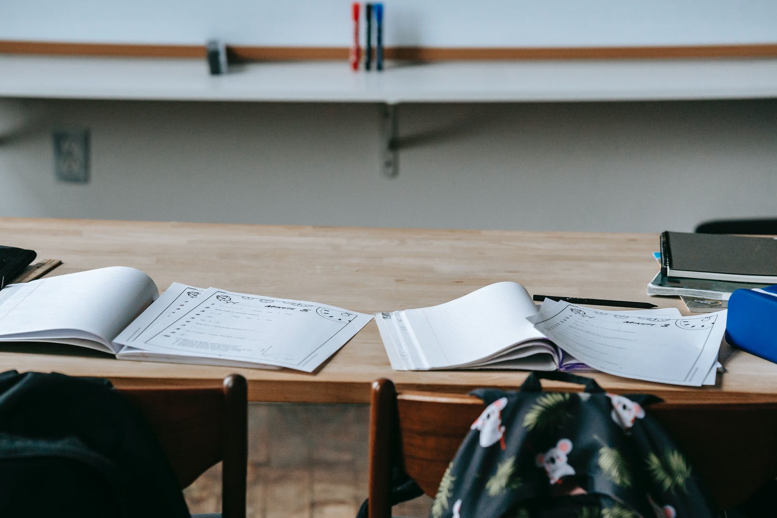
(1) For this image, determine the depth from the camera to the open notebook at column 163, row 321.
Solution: Its depth is about 1.30m.
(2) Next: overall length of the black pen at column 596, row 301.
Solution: close to 0.14m
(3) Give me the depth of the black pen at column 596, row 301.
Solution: I'd say 1.39m.
